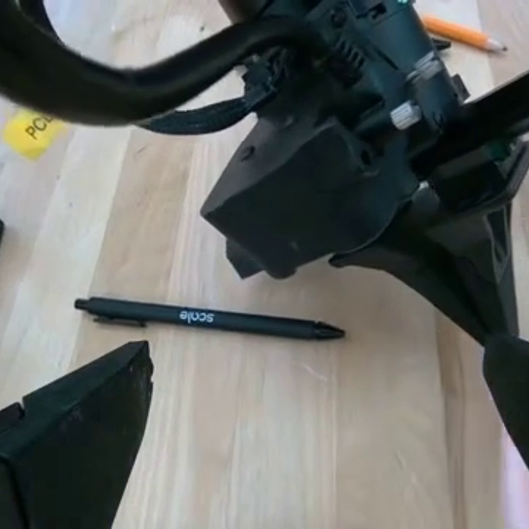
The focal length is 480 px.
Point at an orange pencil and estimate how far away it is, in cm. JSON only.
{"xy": [450, 30], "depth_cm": 31.3}
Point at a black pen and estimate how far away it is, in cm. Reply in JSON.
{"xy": [113, 310], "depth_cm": 25.5}
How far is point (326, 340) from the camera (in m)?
0.232
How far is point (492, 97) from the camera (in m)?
0.145
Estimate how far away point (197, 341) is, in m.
0.244
